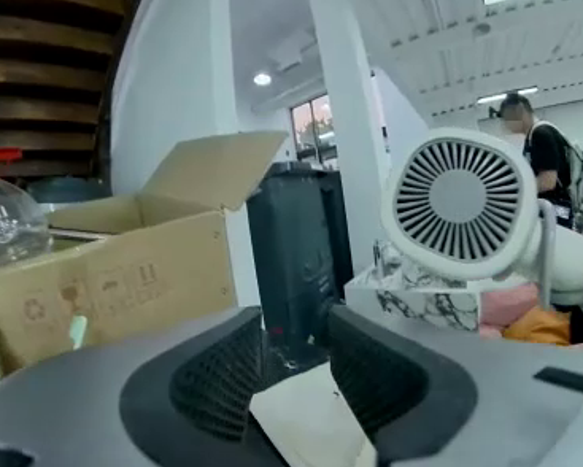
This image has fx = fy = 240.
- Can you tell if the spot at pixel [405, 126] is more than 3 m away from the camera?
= Yes.
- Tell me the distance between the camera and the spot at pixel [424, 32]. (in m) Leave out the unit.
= 1.97
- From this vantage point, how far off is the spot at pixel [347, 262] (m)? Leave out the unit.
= 1.59
